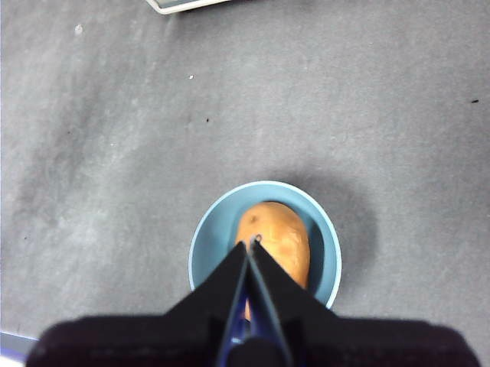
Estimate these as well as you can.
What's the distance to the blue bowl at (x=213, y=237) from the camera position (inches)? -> 11.8 inches
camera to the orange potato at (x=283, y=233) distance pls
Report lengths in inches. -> 10.0 inches
